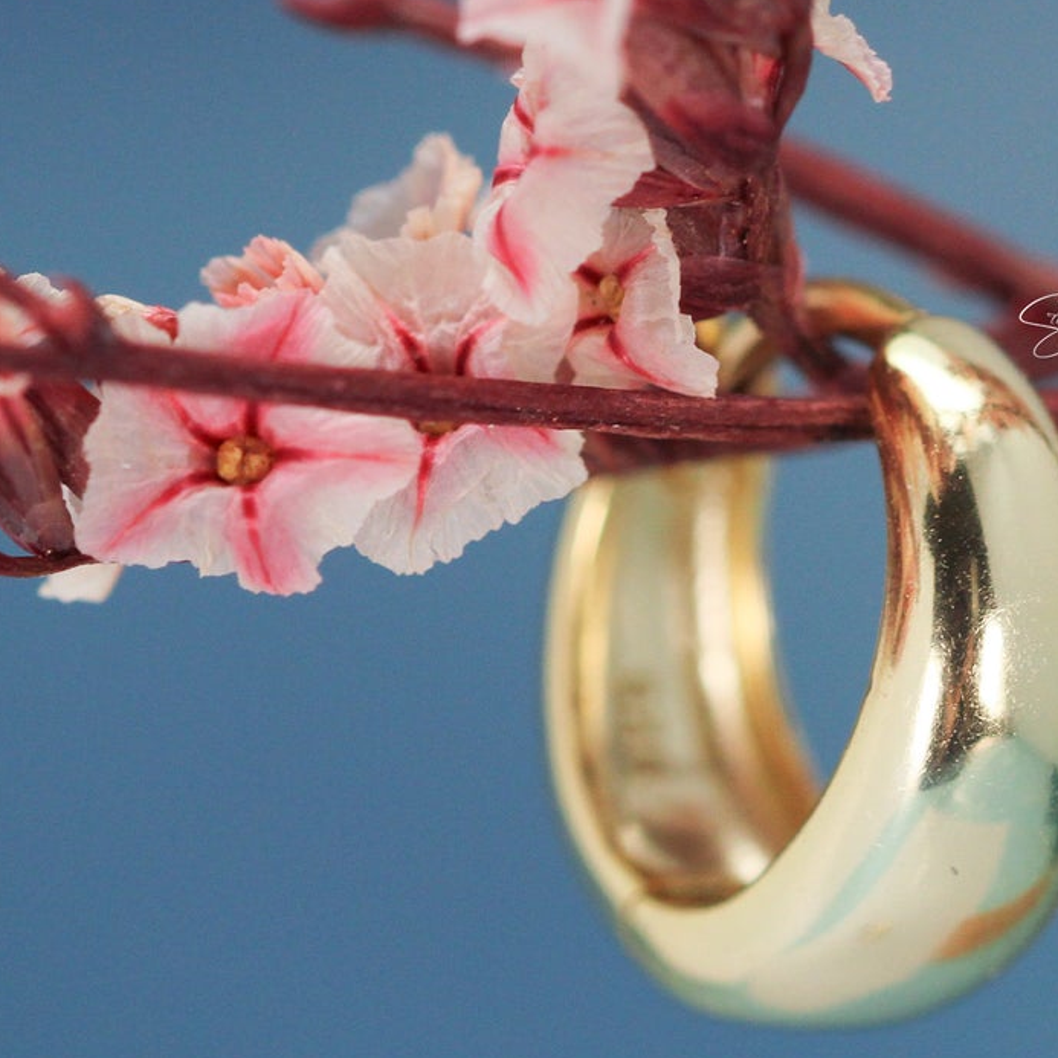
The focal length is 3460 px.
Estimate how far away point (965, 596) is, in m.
0.062
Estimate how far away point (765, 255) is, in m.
0.061
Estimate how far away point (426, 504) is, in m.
0.060
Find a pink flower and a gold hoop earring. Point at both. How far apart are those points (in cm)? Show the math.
Pink flower: at (241, 457), depth ≈ 5.9 cm
Gold hoop earring: at (916, 748), depth ≈ 6.2 cm
Difference across the image ≈ 1.3 cm
Depth difference = 6.2 − 5.9 = 0.3 cm
Total distance = √(difference across the image² + depth difference²) = √(1.3² + 0.3²) = 1.3 cm
